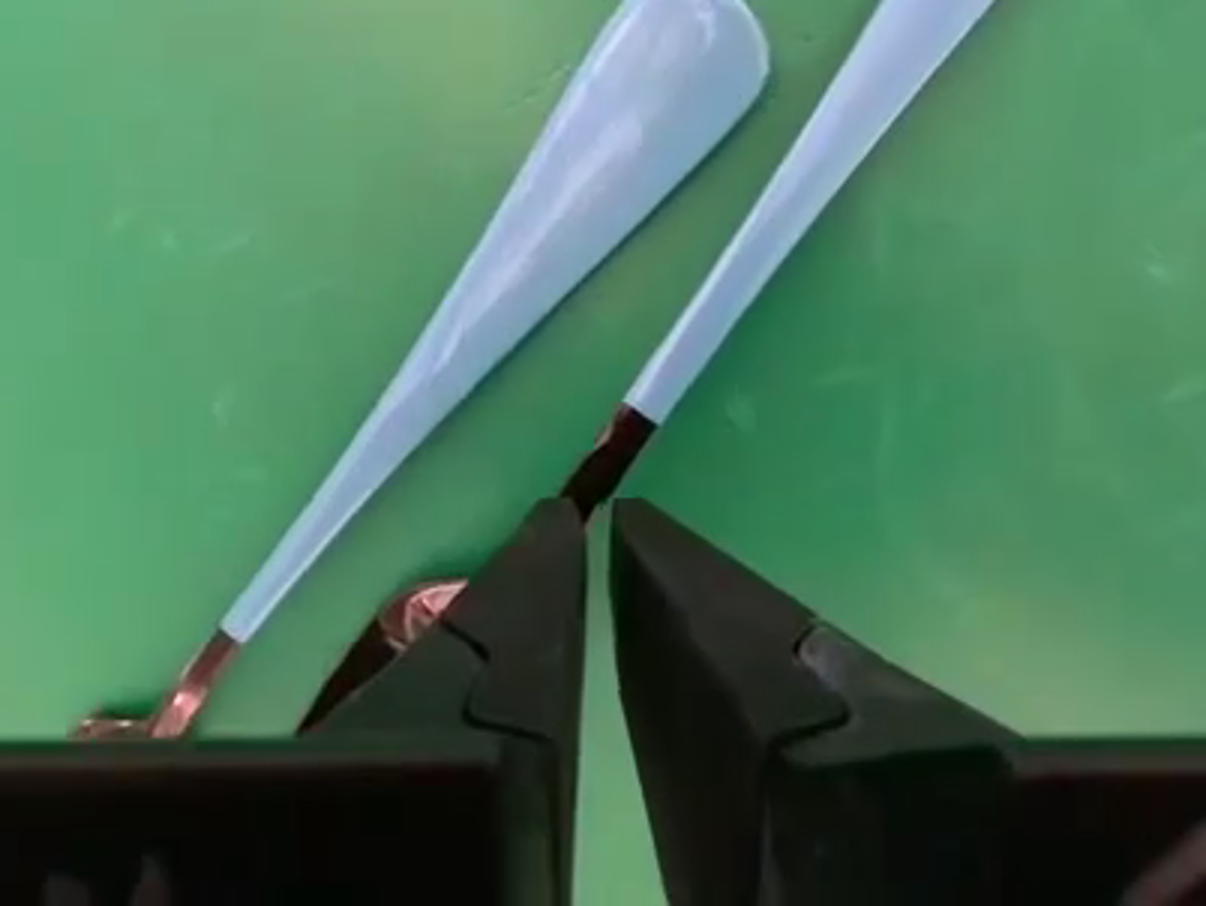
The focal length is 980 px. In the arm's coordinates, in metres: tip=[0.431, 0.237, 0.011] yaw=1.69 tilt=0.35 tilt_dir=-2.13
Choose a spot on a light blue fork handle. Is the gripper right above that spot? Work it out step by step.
Light blue fork handle: at (667, 79)
Going straight down, the gripper lands at: (603, 535)
Error right in the picture: about 0.007 m
Error up in the picture: about 0.051 m
Picture right, in the arm's axes = (cos(yaw), sin(yaw)) = (cos(1.69), sin(1.69)) = (-0.119, 0.993)
Picture up, in the arm's axes = (-sin(yaw), cos(yaw)) = (-0.993, -0.119)
Move = error right * picture right + error up * picture up = 0.007 * (-0.119, 0.993) + 0.051 * (-0.993, -0.119) = (-0.051, 0.001) m
New position = tip + move = (0.431, 0.237) + (-0.051, 0.001) = (0.380, 0.238) m
Length of the move = sqrt((-0.051)^2 + 0.001^2) = 0.051 m
Lined up (within 0.02 m)? 0.051 >= 0.02, so no
